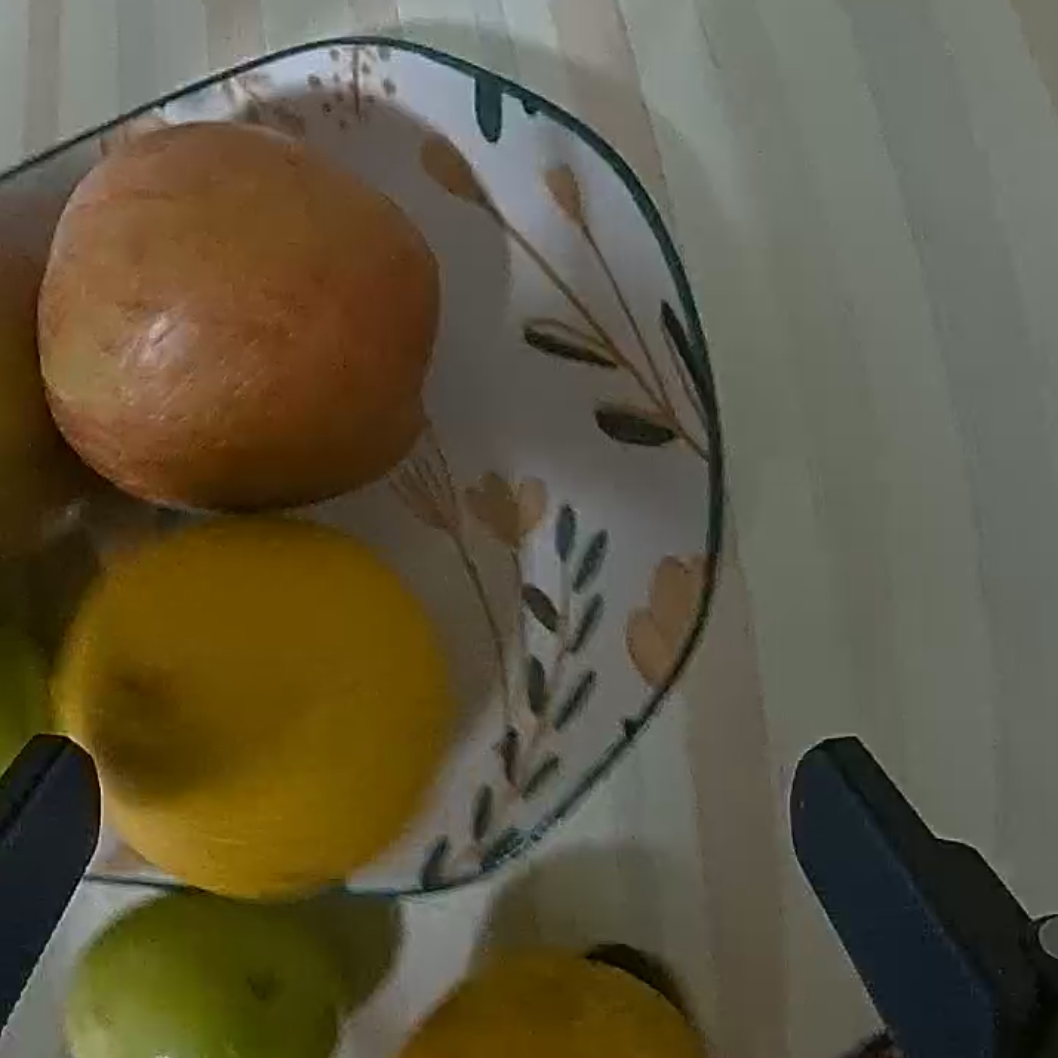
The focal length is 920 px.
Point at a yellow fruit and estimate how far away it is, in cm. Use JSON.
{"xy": [254, 686], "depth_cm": 13.2}
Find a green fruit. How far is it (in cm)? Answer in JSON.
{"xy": [205, 1006], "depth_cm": 14.3}
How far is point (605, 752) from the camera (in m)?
0.138
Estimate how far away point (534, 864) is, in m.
0.172
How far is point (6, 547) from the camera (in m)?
0.154
